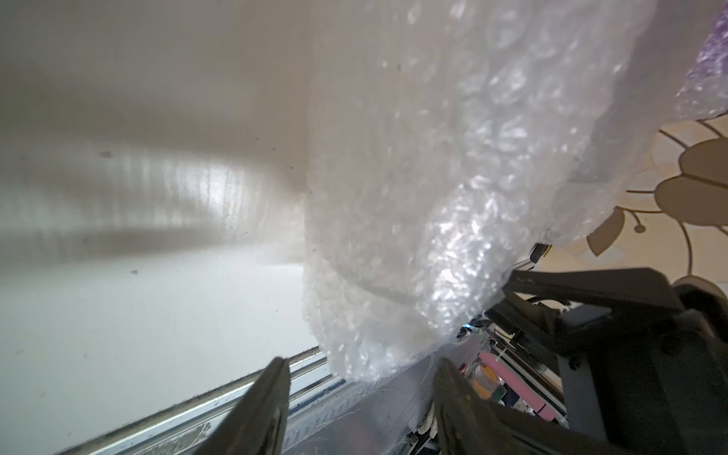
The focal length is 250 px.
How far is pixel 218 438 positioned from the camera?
6.0 cm

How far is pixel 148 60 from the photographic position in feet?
0.245

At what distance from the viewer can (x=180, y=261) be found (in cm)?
10.9

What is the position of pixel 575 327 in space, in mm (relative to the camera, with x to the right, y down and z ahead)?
(123, 56, 147)

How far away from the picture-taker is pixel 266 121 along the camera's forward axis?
0.102 meters

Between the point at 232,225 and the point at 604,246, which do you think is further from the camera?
the point at 604,246

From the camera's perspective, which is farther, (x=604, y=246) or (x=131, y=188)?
(x=604, y=246)

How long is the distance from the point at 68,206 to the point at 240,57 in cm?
7.0

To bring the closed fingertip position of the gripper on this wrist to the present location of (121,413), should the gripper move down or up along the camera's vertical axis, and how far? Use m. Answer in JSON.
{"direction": "down", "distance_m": 0.038}

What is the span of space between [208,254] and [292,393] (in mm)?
156

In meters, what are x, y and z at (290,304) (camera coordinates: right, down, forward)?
(-0.047, 0.048, 0.164)

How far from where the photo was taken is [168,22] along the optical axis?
0.073 metres

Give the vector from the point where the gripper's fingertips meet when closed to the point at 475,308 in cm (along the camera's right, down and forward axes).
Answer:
(4.6, -1.9, 0.8)

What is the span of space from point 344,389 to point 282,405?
0.216m

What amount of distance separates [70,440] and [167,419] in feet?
0.123

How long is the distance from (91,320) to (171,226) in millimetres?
46

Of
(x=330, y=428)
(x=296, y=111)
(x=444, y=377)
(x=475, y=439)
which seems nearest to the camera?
(x=475, y=439)

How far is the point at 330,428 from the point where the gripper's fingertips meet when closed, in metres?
0.276

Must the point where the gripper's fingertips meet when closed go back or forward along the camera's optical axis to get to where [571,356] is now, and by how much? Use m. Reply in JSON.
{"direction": "forward", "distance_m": 0.059}

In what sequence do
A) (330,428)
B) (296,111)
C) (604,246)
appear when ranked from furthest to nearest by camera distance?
(604,246), (330,428), (296,111)

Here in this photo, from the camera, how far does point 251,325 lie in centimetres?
15.2

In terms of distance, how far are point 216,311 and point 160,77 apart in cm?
10.1

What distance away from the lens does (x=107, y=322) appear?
4.05 inches

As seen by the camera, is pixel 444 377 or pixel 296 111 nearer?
pixel 444 377

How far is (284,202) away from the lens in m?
0.125

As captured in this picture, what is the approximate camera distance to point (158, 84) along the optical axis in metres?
0.078

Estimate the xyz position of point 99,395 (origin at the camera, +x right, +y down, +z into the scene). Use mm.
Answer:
(-120, 73, 115)
